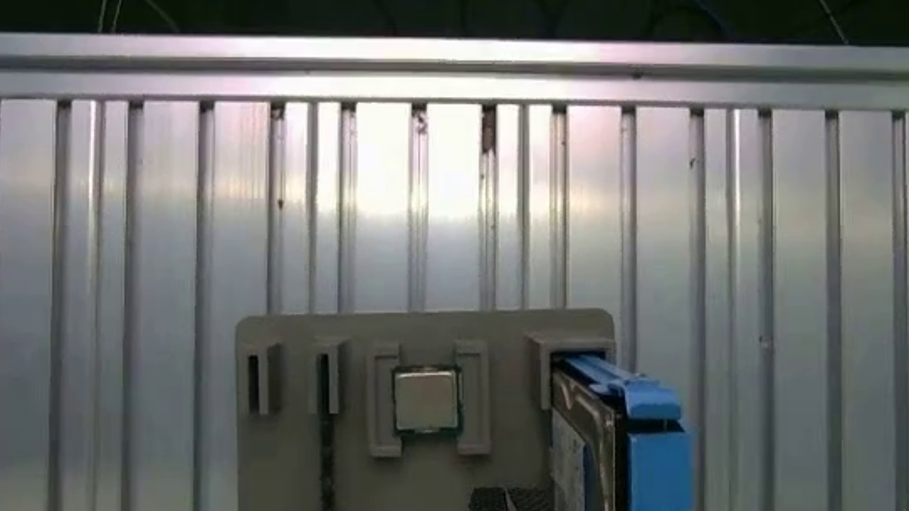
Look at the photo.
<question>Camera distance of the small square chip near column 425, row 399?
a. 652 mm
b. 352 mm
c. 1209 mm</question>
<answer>b. 352 mm</answer>
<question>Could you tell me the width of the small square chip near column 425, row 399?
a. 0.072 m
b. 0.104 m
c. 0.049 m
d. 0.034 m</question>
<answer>d. 0.034 m</answer>
